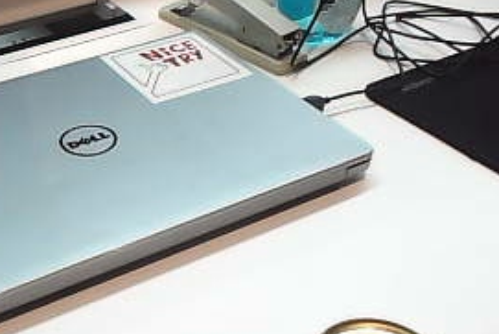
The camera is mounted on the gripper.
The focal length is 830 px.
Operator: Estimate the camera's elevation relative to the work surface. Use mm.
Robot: 331
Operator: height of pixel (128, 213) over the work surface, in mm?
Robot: 22
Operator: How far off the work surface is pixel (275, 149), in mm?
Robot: 22
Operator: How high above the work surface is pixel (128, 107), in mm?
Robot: 21
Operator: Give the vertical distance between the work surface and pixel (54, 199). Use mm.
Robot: 21
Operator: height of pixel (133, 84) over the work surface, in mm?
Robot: 22
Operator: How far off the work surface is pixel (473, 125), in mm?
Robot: 0
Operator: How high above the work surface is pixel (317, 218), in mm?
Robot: 0
